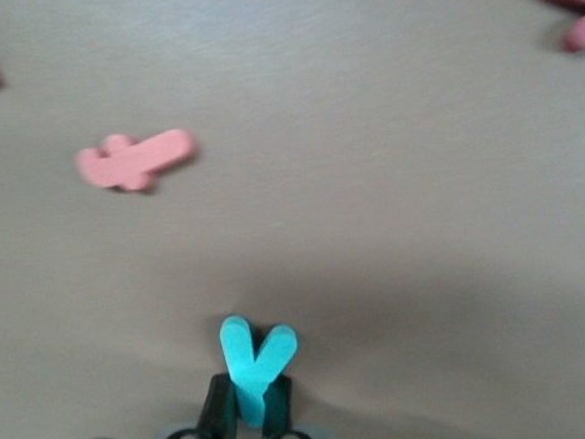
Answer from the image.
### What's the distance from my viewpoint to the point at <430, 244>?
15.0cm

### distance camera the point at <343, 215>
15.0cm

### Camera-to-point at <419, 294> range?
15.2cm

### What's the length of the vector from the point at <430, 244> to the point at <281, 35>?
7.8cm

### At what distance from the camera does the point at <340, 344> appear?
15.5cm

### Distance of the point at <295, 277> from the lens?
15.3cm

